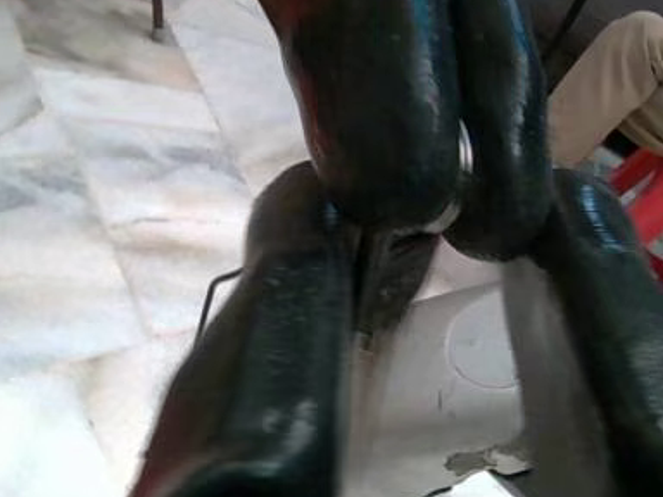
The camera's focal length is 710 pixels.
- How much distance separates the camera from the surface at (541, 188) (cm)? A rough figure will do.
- 8 cm.
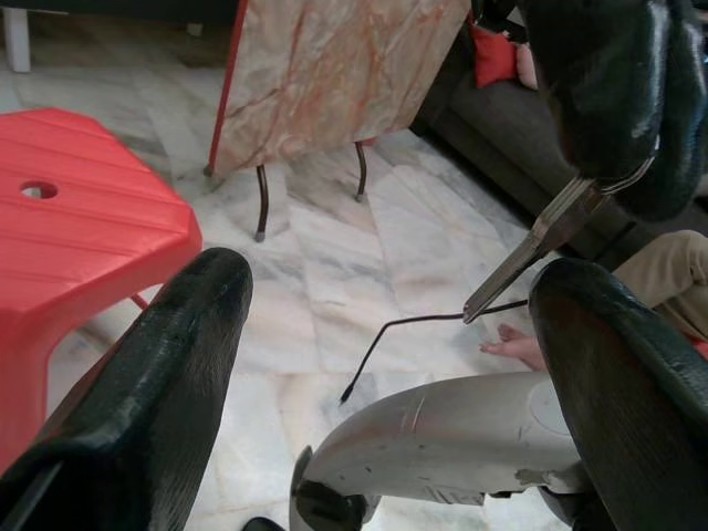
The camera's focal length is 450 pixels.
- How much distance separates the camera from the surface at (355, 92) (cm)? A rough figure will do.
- 105 cm.
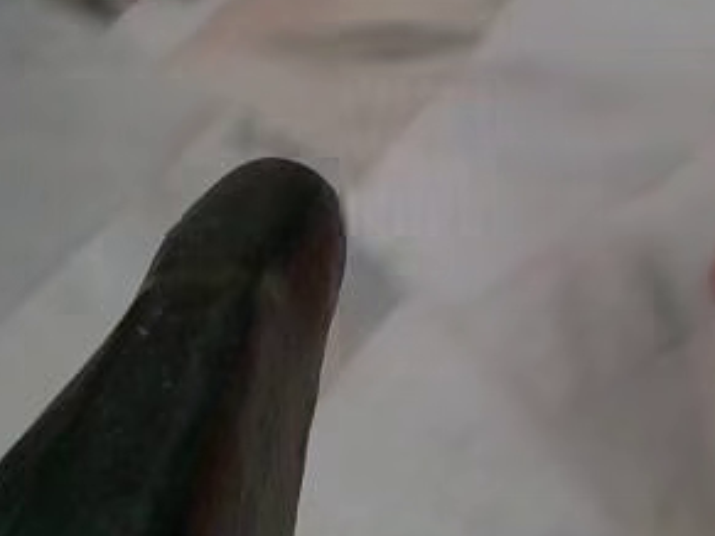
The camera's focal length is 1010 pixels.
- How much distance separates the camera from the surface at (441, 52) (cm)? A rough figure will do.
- 105 cm.
